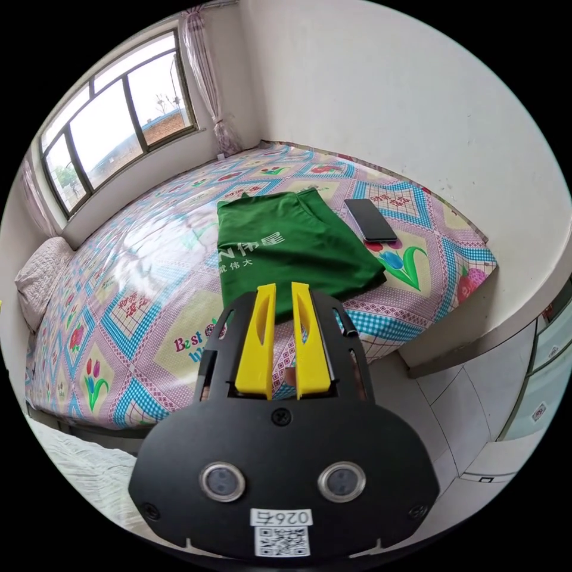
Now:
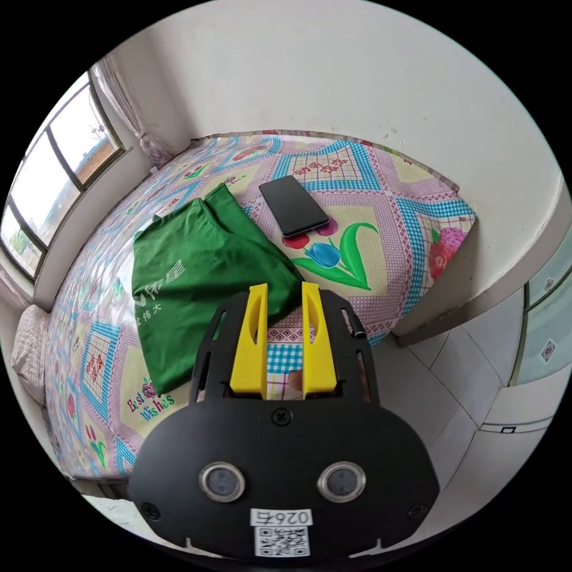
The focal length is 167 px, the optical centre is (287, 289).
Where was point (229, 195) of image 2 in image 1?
[320, 198]
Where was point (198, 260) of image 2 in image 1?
[299, 236]
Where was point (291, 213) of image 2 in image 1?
[372, 226]
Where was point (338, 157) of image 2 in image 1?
[402, 195]
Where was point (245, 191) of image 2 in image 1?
[330, 200]
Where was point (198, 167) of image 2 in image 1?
[275, 167]
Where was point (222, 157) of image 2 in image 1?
[300, 165]
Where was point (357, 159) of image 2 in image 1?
[416, 201]
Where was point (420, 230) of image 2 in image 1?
[455, 264]
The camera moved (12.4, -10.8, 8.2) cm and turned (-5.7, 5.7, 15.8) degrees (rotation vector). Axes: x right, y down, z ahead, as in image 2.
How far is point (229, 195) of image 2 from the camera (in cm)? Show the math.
In image 1: (320, 198)
Lens distortion: too large to triangulate
Estimated depth ≈ 38.5 cm
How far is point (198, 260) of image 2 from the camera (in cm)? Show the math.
In image 1: (299, 236)
Lens distortion: too large to triangulate
Estimated depth ≈ 30.3 cm
